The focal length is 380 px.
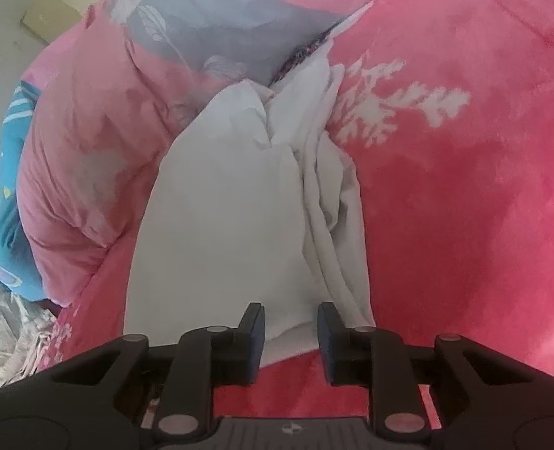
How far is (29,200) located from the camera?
560mm

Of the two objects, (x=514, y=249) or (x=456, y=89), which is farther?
(x=456, y=89)

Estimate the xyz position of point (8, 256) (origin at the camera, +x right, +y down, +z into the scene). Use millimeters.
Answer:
(-482, 57, 572)

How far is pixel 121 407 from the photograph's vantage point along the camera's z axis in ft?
0.212

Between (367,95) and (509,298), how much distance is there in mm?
181

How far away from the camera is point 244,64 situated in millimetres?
461

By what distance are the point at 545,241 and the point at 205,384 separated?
125 mm

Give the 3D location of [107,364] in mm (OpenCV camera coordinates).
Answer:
(-39, 32, 78)

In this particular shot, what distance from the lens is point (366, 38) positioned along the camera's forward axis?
1.116 feet

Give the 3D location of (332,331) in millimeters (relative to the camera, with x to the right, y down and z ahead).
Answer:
(14, 28, 99)

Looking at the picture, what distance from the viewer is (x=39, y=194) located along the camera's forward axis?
1.832ft

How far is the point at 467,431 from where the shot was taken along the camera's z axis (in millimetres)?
51

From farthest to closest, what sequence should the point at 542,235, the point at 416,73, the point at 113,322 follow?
1. the point at 113,322
2. the point at 416,73
3. the point at 542,235

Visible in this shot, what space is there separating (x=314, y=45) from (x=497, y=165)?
381mm

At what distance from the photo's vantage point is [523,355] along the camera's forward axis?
0.399 feet

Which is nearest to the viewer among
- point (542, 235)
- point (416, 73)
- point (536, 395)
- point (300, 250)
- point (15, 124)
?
point (536, 395)

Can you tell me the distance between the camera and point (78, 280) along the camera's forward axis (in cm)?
66.6

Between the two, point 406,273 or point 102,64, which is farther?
point 102,64

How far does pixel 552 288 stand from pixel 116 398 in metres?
0.142

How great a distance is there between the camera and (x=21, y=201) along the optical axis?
22.13 inches

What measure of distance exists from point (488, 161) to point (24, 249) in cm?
70.5

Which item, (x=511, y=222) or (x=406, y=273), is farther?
(x=406, y=273)

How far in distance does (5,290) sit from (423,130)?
1.004 m
